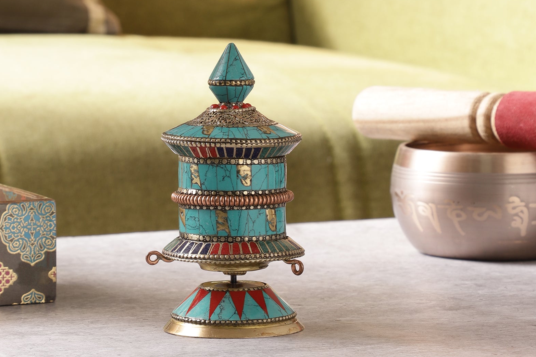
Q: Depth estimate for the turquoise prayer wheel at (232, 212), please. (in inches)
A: 27.4 in
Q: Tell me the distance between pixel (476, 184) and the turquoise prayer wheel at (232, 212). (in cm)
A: 18.9 cm
